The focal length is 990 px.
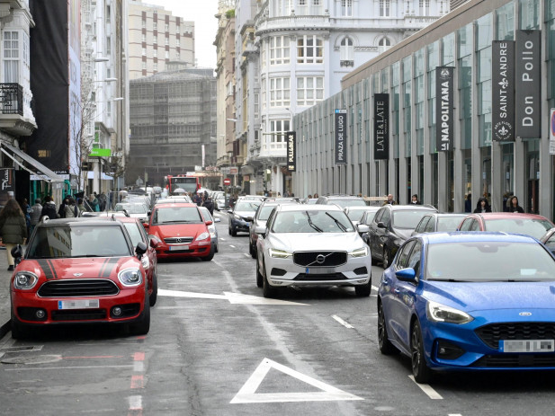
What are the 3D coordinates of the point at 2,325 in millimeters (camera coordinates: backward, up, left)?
(-13090, -1556, 3635)

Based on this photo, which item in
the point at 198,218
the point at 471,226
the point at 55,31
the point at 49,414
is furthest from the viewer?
the point at 55,31

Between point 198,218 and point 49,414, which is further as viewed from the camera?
point 198,218

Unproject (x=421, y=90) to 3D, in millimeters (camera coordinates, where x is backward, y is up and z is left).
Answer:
(-46536, 5565, -6797)

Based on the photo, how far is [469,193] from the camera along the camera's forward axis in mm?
37061

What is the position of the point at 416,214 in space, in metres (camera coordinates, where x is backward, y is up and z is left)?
(-25.00, -0.16, -3.54)

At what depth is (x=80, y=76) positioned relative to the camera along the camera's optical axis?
6359cm

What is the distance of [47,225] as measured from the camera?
14.1 m

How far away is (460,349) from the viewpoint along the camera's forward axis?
28.2 ft

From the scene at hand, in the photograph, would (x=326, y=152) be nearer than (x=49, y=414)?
No

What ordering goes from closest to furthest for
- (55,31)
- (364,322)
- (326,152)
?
1. (364,322)
2. (55,31)
3. (326,152)

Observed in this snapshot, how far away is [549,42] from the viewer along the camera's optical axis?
3115 cm

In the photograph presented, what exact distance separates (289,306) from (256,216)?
1396 centimetres

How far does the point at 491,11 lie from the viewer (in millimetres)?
36551

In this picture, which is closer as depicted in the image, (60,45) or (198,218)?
(198,218)

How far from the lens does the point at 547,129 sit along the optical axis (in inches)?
1219

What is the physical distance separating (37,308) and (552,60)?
2265cm

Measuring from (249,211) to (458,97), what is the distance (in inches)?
402

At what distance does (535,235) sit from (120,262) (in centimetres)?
883

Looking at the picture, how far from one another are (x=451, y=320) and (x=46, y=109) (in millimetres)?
39110

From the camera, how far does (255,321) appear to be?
1433cm

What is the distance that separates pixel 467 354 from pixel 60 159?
3805 centimetres

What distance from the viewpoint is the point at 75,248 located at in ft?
44.7
